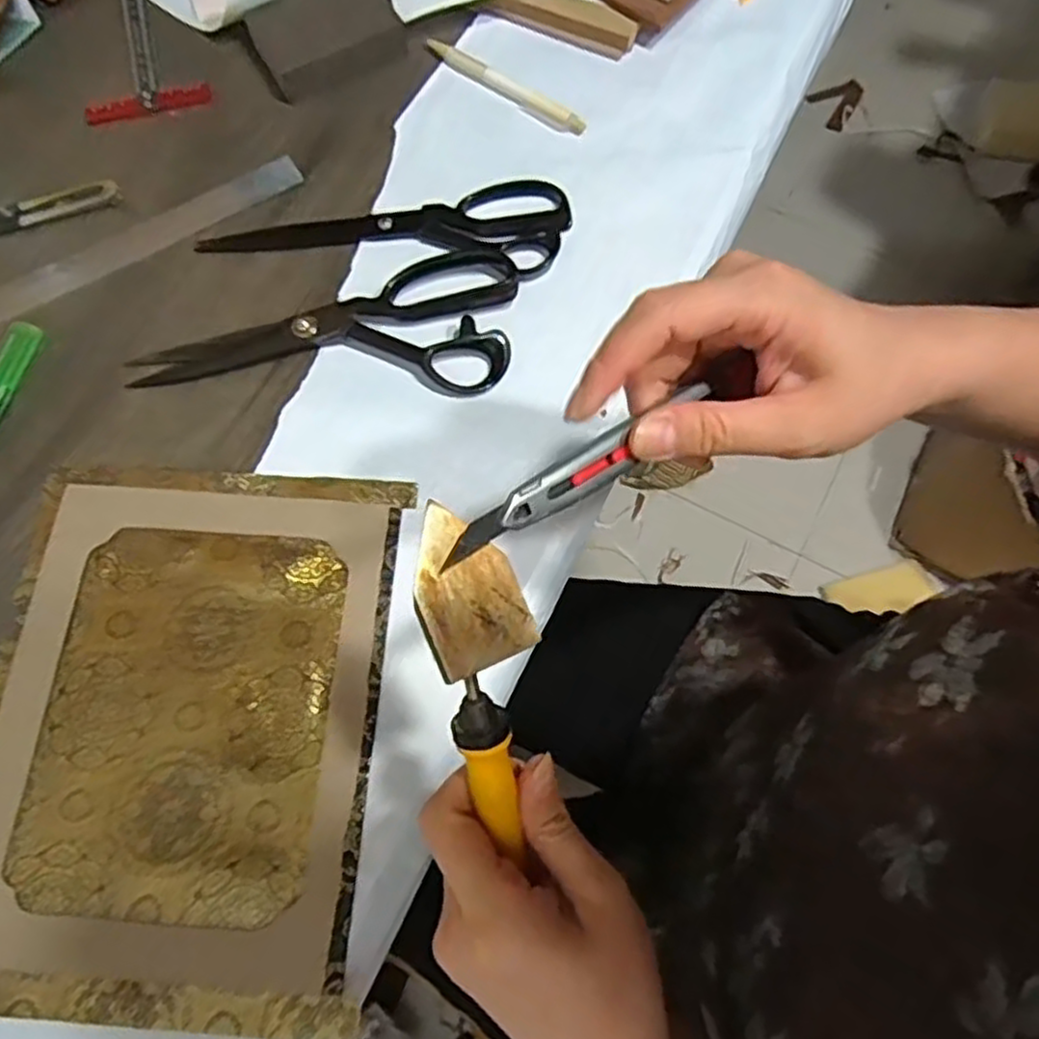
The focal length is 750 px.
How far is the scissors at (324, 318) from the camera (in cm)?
47.3
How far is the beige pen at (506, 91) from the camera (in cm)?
53.9
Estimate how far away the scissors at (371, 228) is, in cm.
50.3
